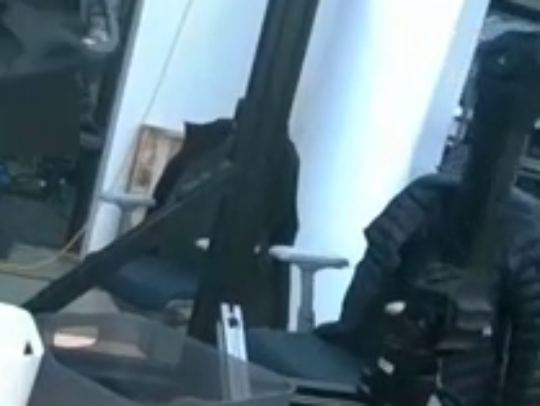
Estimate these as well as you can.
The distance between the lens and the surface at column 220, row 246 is 32.3 inches.
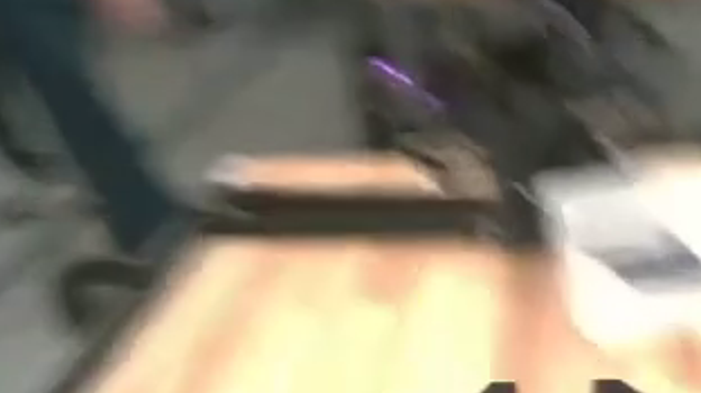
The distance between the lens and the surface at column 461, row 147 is 21.9 inches.
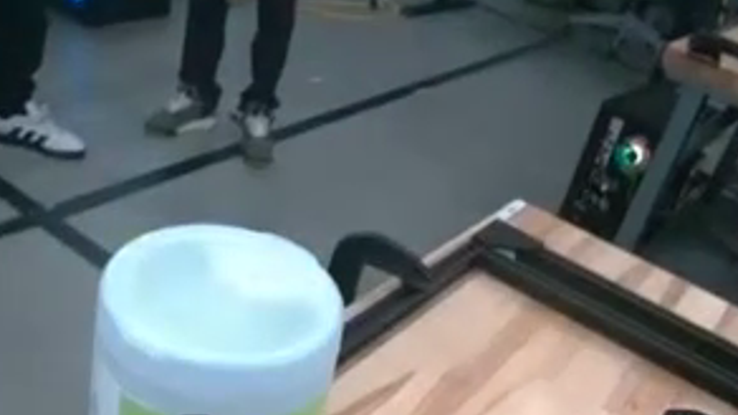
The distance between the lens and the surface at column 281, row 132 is 114.7 inches.
